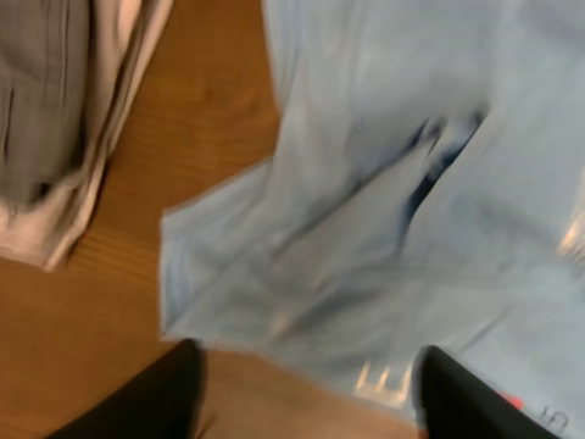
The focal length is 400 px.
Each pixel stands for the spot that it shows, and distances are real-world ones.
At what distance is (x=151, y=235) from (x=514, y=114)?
0.844 ft

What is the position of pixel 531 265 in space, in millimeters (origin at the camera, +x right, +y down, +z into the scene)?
(148, 28, 235)

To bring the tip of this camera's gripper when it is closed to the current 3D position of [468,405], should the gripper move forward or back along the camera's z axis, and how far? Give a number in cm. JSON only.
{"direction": "back", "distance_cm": 3.1}

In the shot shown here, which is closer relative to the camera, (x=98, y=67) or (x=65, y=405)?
(x=98, y=67)

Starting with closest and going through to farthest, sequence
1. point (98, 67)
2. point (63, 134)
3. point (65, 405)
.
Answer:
point (63, 134), point (98, 67), point (65, 405)

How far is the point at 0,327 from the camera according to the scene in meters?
0.329

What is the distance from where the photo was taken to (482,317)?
242 mm

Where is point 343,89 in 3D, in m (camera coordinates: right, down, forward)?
(0.033, -0.084, 0.255)

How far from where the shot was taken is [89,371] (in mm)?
314

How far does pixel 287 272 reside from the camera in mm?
268

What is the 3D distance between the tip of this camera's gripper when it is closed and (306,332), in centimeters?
18.0

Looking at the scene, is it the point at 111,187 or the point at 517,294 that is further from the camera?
the point at 111,187

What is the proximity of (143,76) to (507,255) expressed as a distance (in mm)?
274

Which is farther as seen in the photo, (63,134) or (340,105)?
(340,105)

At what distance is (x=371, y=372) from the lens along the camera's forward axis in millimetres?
260

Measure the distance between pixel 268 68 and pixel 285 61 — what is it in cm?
1.3

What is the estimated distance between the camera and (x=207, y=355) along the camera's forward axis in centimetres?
28.8

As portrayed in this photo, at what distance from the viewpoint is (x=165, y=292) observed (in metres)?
0.294

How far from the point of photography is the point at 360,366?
26.1 cm

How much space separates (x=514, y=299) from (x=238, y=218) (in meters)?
0.187

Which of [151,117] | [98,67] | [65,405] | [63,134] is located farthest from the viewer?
[65,405]

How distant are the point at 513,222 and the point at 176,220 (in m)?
0.226

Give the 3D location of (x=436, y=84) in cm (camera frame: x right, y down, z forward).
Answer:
(9.1, -8.4, 24.3)

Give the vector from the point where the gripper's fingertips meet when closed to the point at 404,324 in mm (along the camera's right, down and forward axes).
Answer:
(69, 35, 158)

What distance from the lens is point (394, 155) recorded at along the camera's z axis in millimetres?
251

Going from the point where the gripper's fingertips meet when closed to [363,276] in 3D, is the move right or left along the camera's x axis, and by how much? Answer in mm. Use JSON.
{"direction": "right", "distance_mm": 43}

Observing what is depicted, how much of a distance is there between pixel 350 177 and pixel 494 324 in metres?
0.130
